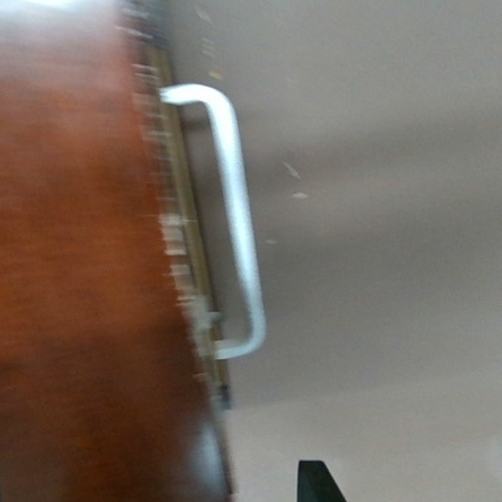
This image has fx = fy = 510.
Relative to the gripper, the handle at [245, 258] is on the right.
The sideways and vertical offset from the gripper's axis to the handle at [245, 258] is 69 mm right and 56 mm up.
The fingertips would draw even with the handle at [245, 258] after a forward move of 307 mm.
